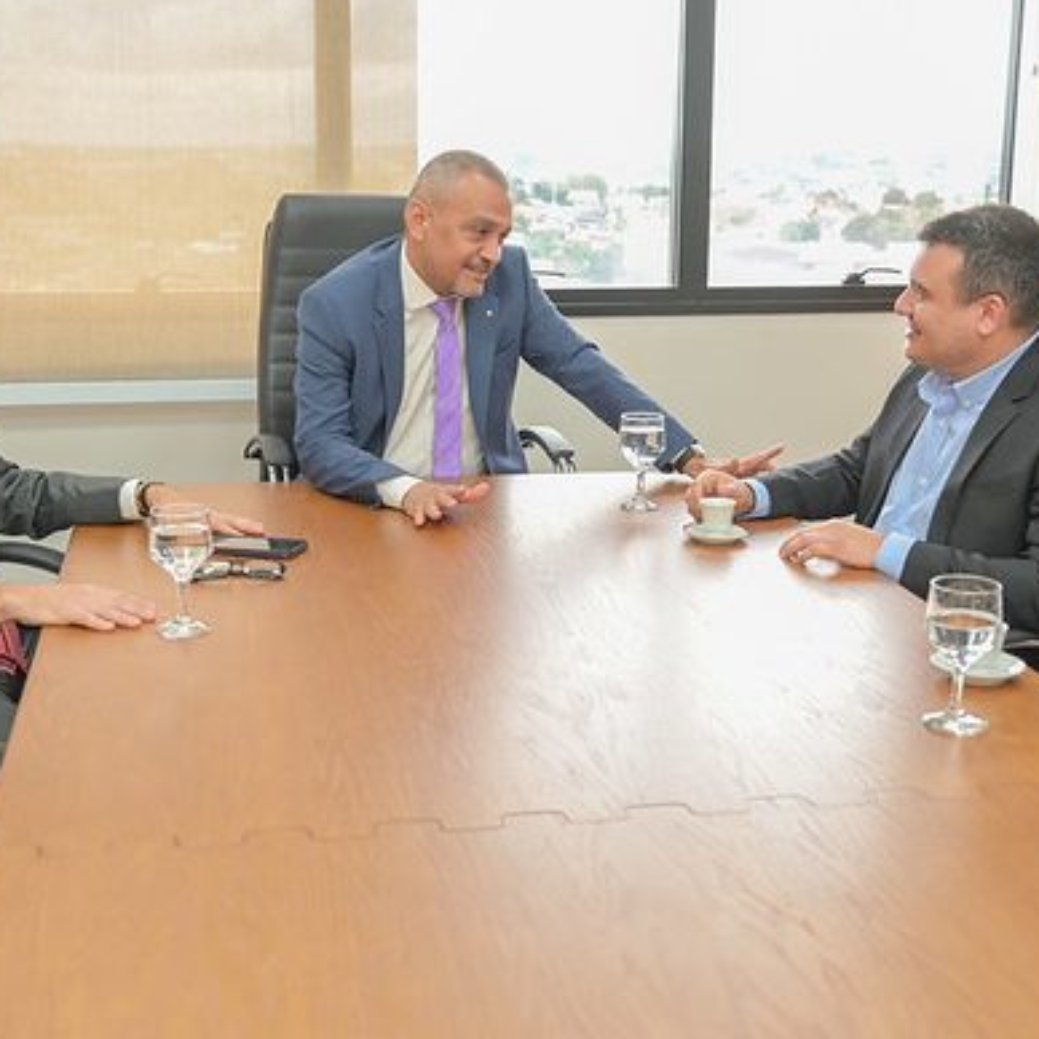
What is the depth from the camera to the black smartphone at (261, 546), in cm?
231.2
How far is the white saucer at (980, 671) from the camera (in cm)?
178.4
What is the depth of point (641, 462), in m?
2.637
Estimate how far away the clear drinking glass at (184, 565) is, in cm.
190.0
